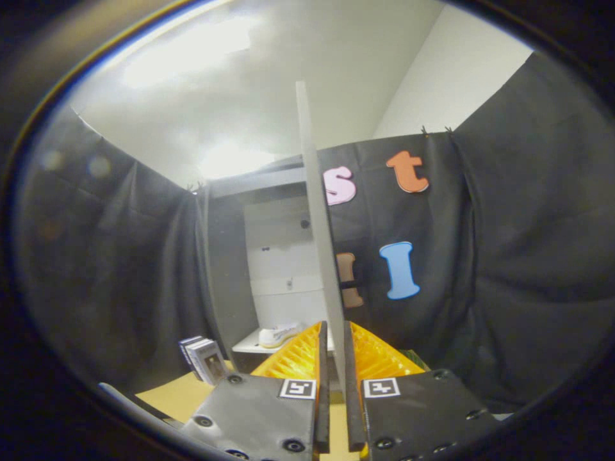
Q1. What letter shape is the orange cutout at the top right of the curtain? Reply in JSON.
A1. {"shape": "letter t"}

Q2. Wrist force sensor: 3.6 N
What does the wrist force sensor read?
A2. 3.6 N

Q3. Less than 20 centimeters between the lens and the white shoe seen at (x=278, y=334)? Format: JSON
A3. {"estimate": false}

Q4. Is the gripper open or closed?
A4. Nearly closed

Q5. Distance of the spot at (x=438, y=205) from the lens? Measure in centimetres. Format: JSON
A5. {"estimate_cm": 87.1}

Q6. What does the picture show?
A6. A wide-angle view past a robot gripper with yellow ribbed fingers, facing an open cabinet and black curtains with colourful letters on them.

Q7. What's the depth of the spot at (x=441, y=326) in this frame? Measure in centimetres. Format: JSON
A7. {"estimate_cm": 76.0}

